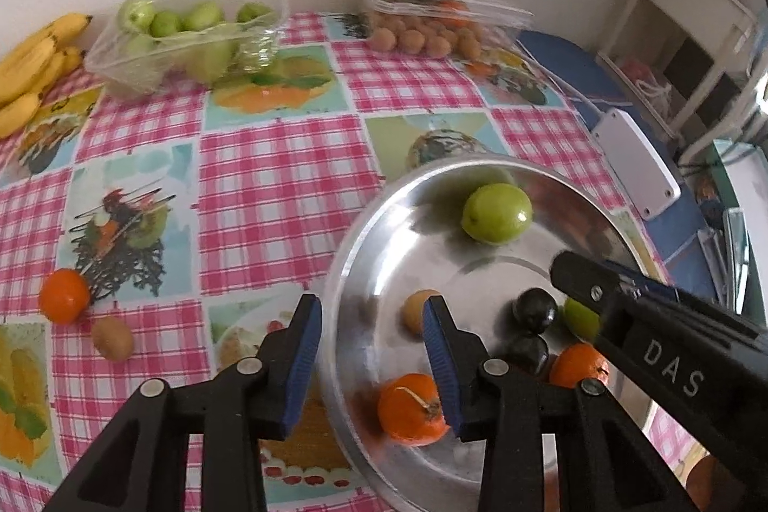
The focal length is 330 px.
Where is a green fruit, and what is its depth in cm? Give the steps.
Location: (496, 214)
Opposite edges: (497, 183), (497, 244)
Size in pixels = 244 - 183 = 61 px
Physical size ~ 3.8 cm
Distance from the camera = focal length * physical size / size in pixels = 330 * 3.8 / 61 = 20.6 cm
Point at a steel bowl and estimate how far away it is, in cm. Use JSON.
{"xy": [406, 244], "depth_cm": 19.8}
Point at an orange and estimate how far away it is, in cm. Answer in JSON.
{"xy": [409, 407], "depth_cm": 12.9}
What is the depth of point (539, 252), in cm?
21.4
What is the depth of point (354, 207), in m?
0.213
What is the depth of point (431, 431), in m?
0.125
